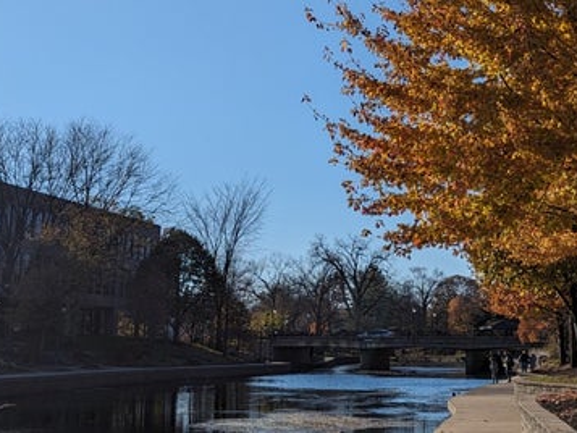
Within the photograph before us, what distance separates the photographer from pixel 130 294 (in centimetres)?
6129

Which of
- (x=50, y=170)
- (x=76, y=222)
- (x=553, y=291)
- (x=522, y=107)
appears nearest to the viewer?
(x=522, y=107)

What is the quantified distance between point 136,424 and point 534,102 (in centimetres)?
1269

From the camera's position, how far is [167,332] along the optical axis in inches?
2734

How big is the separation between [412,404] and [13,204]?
126 ft

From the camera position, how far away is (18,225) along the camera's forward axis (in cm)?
5884

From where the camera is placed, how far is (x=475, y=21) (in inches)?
496

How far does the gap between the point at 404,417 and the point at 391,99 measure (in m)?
11.9

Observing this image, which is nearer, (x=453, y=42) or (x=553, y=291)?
(x=453, y=42)

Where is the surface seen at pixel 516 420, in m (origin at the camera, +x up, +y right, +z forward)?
(-4.01, 4.47, 17.71)

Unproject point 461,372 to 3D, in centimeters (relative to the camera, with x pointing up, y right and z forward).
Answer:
(-1334, 1479, 7727)

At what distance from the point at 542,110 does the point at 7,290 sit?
51.1m

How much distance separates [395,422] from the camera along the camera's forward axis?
70.8ft

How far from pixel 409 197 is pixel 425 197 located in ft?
0.84

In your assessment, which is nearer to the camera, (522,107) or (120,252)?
(522,107)

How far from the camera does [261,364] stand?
64.6 meters

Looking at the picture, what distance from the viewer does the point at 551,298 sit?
3343 centimetres

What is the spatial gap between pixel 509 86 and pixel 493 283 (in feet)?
60.5

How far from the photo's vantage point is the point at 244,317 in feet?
254

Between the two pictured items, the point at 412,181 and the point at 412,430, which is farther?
the point at 412,430

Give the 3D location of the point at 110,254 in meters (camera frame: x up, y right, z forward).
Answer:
(-2.32, -10.86, 55.07)

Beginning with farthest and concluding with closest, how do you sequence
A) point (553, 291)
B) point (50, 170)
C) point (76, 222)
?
1. point (50, 170)
2. point (76, 222)
3. point (553, 291)

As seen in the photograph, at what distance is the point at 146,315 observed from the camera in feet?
196
